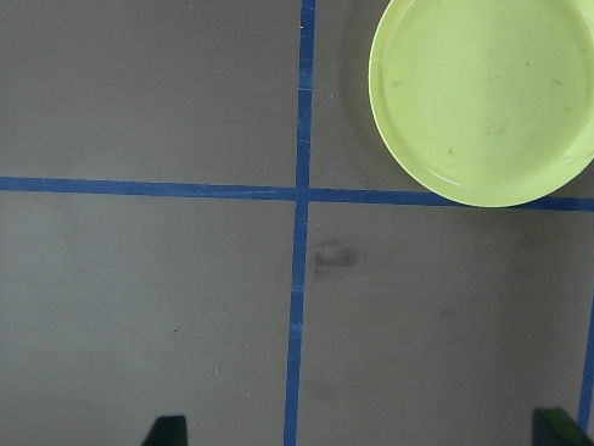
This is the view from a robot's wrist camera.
1. Range to the surface at <352, 42> (m)? No need to be exact. Answer in JSON.
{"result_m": 0.40}
2. At which pixel can you see a yellow plate, and how far away, in m? Answer in JSON.
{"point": [498, 70], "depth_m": 0.40}
3. Range to the surface at <362, 401> (m)? No need to be exact. Answer in JSON.
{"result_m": 0.45}
